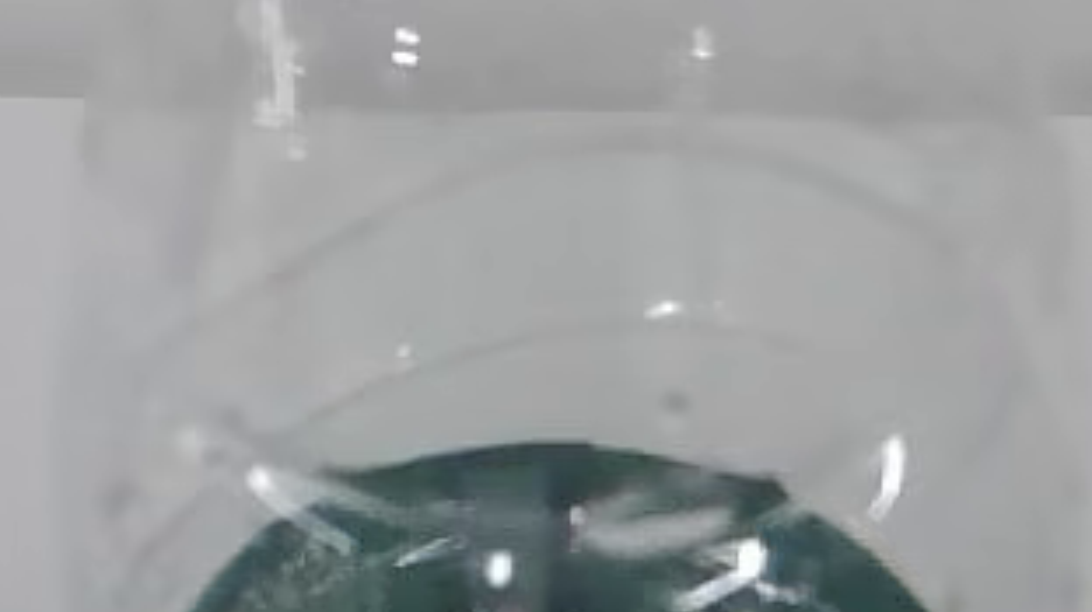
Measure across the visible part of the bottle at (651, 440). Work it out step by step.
Real span ≈ 15.6 cm
Opposite edges: (64, 440), (1065, 440)
Span in the image = 1065 − 64 = 1001 px
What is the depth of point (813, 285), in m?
0.30
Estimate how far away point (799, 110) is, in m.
0.37
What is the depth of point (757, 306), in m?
0.30
